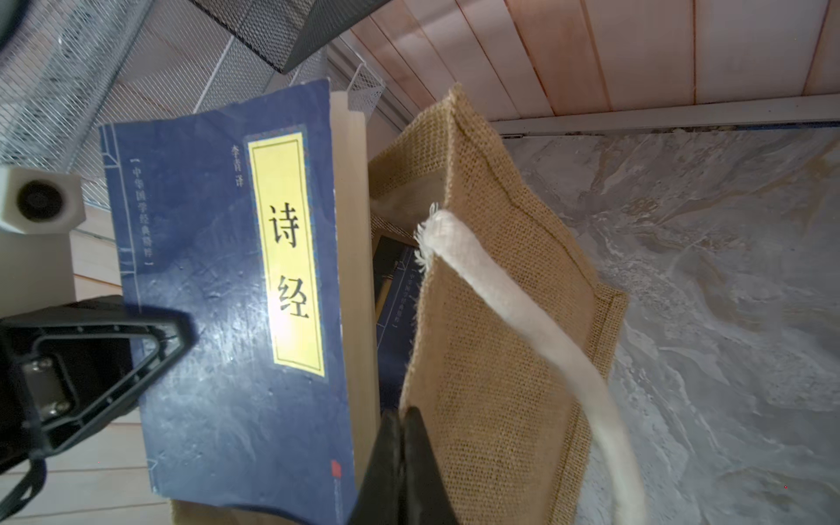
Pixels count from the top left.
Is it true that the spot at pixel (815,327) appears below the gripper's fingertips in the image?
no
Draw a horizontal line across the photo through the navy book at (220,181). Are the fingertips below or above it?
below
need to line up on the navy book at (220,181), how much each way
3.0 inches left, then 2.4 inches up
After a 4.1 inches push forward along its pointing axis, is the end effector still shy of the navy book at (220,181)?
no
